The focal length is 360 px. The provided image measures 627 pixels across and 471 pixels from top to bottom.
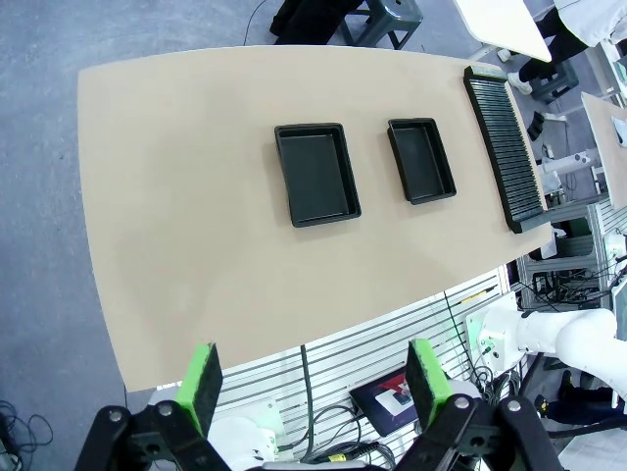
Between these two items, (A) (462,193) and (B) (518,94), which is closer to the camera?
(A) (462,193)

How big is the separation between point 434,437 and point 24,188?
165.8cm

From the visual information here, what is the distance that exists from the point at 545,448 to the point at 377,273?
63.3 cm

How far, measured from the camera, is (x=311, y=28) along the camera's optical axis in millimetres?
1379

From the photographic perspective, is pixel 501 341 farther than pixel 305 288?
Yes

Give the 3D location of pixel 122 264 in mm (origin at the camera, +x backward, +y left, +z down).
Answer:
(-524, 314, 40)

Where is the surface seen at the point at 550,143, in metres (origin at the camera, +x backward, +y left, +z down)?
(-2.595, -2.124, -0.867)

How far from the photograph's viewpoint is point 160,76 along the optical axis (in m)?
0.572

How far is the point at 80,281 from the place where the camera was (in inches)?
47.15

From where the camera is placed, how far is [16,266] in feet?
3.577

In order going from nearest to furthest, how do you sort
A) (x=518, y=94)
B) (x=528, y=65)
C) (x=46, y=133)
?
(x=46, y=133) → (x=528, y=65) → (x=518, y=94)

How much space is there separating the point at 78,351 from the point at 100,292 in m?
0.964

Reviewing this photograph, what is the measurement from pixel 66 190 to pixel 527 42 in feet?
6.546

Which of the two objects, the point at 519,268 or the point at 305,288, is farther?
the point at 519,268

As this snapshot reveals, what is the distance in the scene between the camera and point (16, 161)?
1110mm

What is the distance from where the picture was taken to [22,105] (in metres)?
1.121

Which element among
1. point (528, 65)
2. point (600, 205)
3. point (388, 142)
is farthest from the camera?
point (528, 65)

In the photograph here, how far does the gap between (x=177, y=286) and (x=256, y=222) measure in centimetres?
17.6

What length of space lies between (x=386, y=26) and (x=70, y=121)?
154.4cm

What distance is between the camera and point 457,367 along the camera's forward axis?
92.1cm

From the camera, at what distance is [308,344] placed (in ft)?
2.525

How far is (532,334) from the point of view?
0.800 m

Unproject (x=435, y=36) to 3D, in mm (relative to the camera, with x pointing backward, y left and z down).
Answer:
(-2127, -868, -1449)
